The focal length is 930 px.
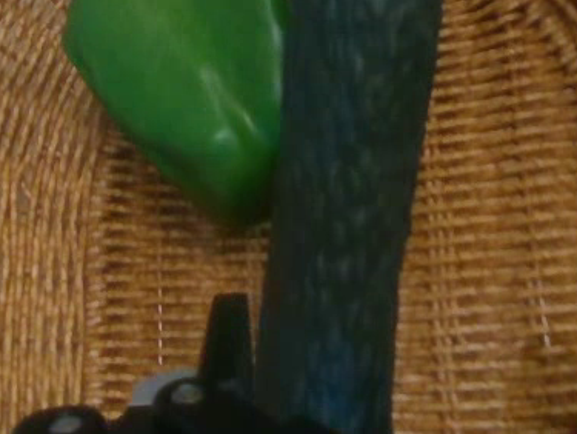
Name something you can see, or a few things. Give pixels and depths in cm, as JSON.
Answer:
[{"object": "long dark green cucumber", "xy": [366, 82], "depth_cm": 21.1}, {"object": "green bell pepper", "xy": [188, 82], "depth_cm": 24.8}]

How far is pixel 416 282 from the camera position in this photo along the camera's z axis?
276mm

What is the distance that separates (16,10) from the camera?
308 mm

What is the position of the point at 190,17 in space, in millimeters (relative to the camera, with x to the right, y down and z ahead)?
(-27, -55, 251)

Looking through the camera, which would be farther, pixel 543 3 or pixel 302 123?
pixel 543 3

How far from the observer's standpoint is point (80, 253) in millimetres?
316

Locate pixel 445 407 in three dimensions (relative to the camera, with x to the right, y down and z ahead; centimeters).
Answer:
(4.4, 5.3, 26.6)

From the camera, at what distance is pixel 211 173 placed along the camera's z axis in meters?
0.25

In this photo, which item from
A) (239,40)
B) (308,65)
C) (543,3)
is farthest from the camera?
(543,3)

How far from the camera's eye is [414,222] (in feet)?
0.92

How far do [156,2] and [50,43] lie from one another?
8.0 centimetres

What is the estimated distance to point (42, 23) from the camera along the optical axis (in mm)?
315

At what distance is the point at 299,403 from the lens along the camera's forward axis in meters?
0.22

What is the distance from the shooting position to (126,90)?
25.3cm

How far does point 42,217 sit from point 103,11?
0.09 meters

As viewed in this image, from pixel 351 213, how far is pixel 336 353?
3.3 centimetres

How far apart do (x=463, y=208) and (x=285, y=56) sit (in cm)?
8.0

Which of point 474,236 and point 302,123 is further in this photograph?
point 474,236
